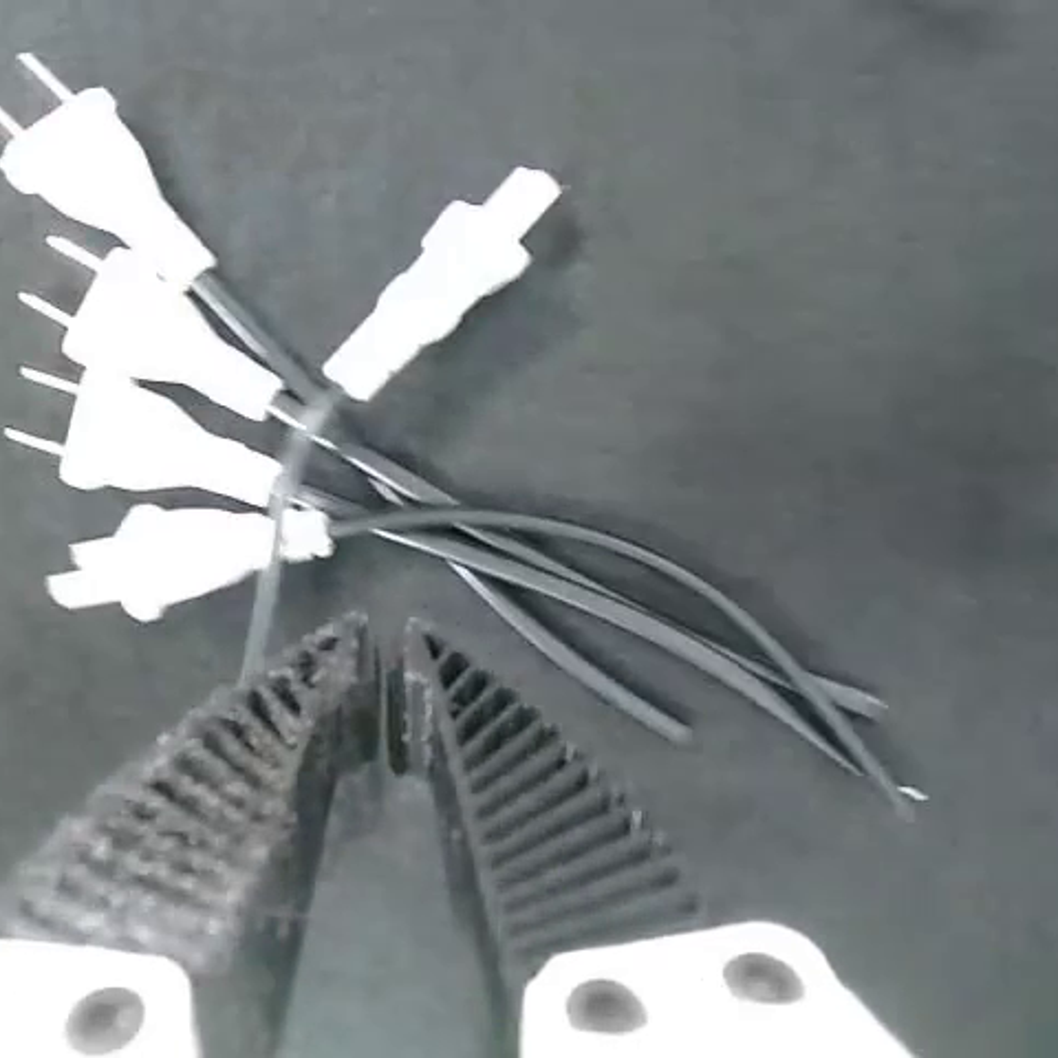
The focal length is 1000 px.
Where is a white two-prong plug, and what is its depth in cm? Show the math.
Position in the image: (135, 329)
Edges: (139, 379), (168, 284)
Size in the image = sqrt((168 - 139)^2 + (379 - 284)^2) = 99 px
Actual size: about 1.9 cm
Distance from the camera = focal length * actual size / size in the image = 1000 * 1.9 / 99 = 19.2 cm
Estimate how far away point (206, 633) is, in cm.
20.3
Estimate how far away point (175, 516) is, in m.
0.194
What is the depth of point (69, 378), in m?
0.204
